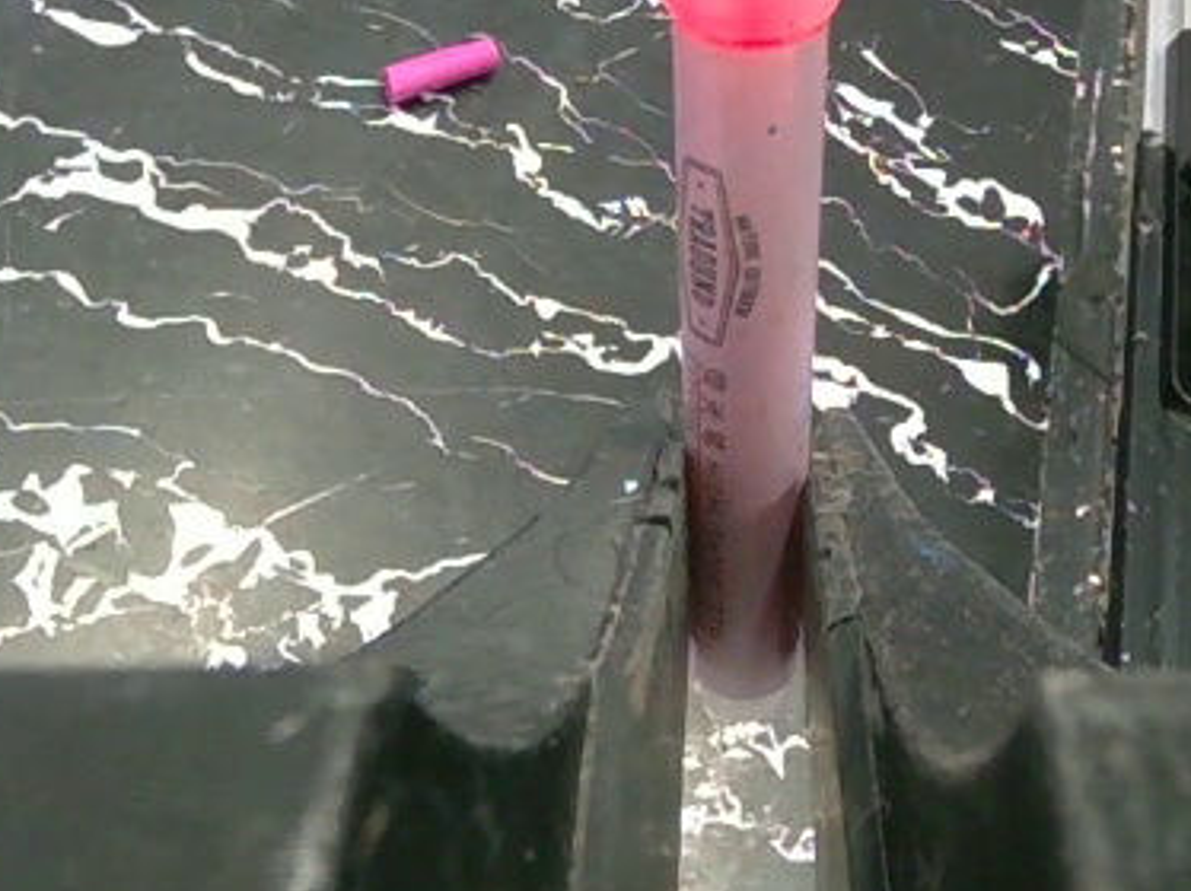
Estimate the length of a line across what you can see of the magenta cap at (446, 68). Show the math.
Physical size ≈ 4.2 cm
Endpoints: (386, 88), (501, 50)
Size in the image = sqrt((501 - 386)^2 + (88 - 50)^2) = 121 px
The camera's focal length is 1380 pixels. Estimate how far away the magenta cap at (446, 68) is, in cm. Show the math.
Depth = focal length * physical size / size in the image = 1380 * 4.2 / 121 = 47.9 cm
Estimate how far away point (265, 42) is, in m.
0.450
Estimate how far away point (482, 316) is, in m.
0.425
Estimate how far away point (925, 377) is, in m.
0.473
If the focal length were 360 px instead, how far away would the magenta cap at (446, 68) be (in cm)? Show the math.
Depth = focal length * physical size / size in the image = 360 * 4.2 / 121 = 12.5 cm
